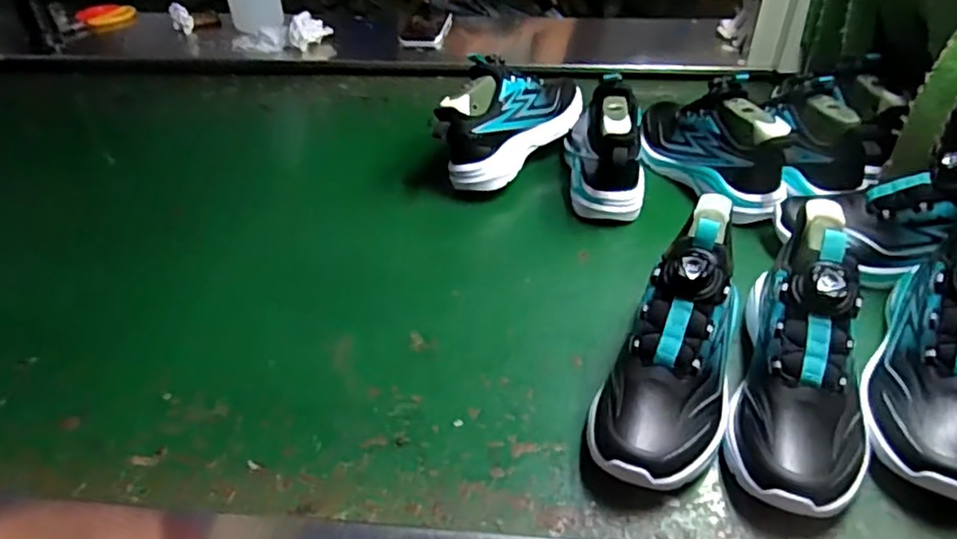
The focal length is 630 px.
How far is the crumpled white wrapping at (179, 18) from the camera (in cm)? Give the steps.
Opposite edges: (169, 5), (192, 33)
Real size parallel to the image plane ≈ 6.3 cm
Apparent size = √((192 − 169)² + (33 − 5)²) = 36 px
Depth = focal length × real size ÷ apparent size = 630 × 6.3 ÷ 36 = 110.2 cm
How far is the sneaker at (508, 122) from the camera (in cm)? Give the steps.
Opposite edges: (433, 112), (581, 111)
Real size parallel to the image plane ≈ 18.5 cm
Apparent size = √((581 − 433)² + (112 − 111)²) = 148 px
Depth = focal length × real size ÷ apparent size = 630 × 18.5 ÷ 148 = 78.8 cm
